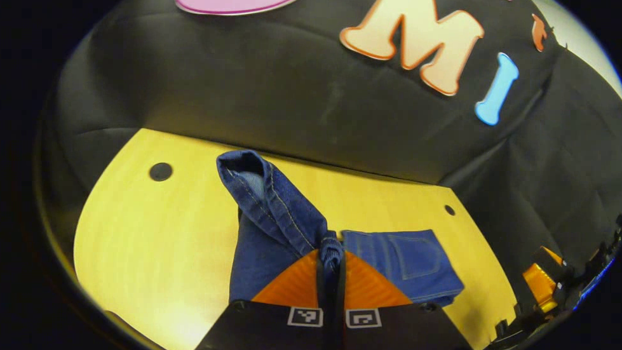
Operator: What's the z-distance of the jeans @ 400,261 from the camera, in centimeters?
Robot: roughly 33.3 centimeters
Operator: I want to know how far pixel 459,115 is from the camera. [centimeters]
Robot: roughly 43.7 centimeters
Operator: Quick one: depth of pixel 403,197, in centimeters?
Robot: roughly 55.0 centimeters
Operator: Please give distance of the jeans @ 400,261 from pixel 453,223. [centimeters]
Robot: roughly 34.1 centimeters
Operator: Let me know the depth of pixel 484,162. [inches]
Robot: roughly 25.0 inches
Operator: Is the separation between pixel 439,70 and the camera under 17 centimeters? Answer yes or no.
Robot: no
